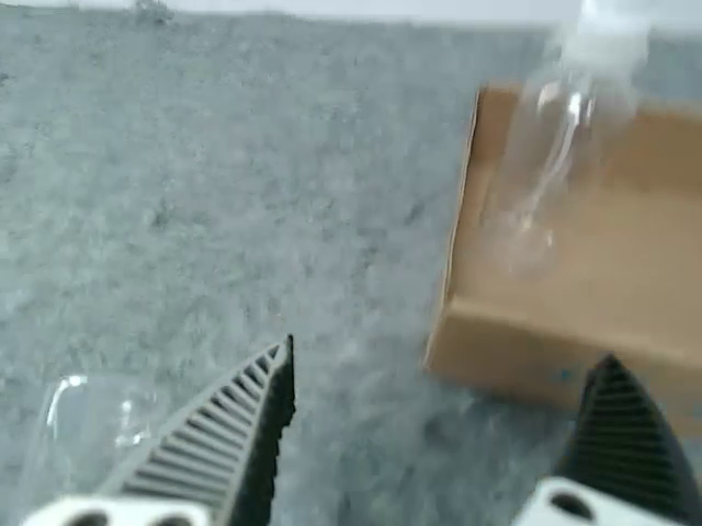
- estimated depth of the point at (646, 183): 10 inches.
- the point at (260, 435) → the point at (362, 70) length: 11 inches.
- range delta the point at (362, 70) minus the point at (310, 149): 2 inches.
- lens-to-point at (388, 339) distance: 8 inches.
